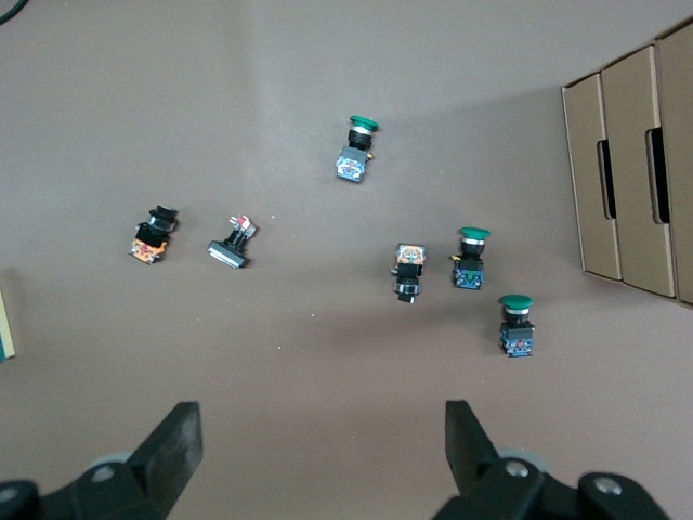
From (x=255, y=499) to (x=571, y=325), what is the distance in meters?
0.528

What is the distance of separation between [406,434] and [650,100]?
1.629 feet

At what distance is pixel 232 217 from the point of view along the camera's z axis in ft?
1.865

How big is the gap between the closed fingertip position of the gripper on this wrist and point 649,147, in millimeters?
410

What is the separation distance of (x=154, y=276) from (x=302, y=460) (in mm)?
343

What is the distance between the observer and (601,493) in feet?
0.304

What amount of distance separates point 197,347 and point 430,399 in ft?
1.116

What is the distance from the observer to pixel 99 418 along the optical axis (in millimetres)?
620

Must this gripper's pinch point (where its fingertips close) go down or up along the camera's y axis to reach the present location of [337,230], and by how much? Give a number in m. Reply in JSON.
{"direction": "up", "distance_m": 0.102}

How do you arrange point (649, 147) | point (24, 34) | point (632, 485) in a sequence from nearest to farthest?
point (632, 485) < point (649, 147) < point (24, 34)

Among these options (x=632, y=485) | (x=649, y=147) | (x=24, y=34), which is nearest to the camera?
(x=632, y=485)

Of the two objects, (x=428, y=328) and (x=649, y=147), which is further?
(x=428, y=328)

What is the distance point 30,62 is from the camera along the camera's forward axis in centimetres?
54.8

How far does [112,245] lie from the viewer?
0.580m

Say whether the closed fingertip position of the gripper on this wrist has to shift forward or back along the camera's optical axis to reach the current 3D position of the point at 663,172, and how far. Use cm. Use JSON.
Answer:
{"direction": "forward", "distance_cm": 22.5}

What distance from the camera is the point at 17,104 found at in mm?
556

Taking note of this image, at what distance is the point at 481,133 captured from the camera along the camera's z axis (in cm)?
54.0

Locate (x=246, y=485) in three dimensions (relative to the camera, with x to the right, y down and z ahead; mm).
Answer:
(-155, 338, 627)

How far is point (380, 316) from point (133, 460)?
0.477 metres

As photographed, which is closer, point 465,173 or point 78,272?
point 465,173

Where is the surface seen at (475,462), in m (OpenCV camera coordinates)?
(0.034, 0.054, 0.112)

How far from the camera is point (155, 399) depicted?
0.612 m

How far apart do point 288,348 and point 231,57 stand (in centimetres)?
39.5

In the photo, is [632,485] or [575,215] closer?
[632,485]

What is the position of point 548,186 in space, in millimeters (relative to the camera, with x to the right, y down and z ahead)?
(261, -98, 547)

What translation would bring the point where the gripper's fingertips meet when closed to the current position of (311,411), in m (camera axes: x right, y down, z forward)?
(-0.044, 0.157, 0.441)

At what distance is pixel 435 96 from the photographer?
0.536 m
